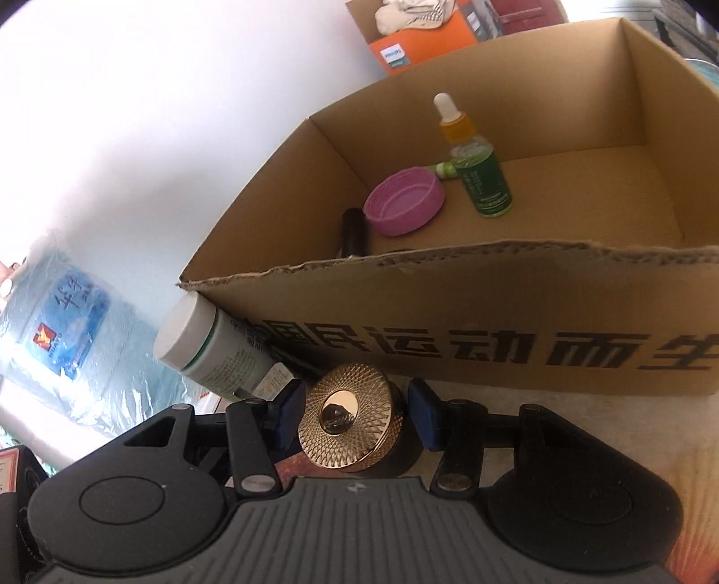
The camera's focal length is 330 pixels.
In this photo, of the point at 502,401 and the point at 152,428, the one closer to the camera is the point at 152,428.
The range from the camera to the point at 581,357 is 4in.
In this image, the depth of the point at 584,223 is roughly 7in.
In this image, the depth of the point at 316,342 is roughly 7in.
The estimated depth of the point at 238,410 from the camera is 3in.
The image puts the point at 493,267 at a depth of 3in.
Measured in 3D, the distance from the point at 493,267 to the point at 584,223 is 6in.
